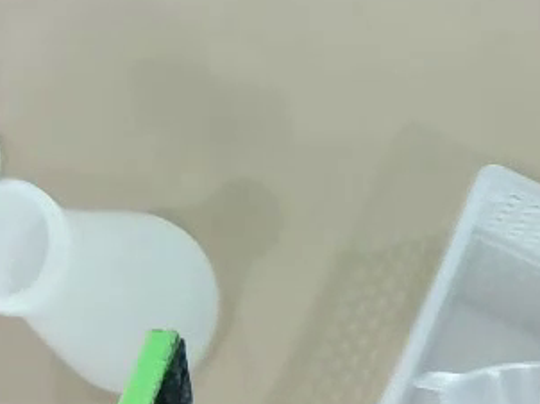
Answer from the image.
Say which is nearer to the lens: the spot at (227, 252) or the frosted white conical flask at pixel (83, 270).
The frosted white conical flask at pixel (83, 270) is nearer the lens.
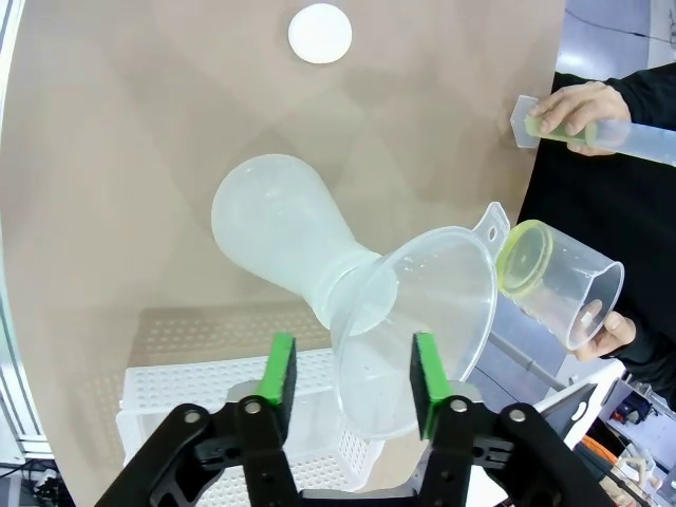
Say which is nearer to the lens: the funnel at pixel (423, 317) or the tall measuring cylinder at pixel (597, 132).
The funnel is nearer the lens.
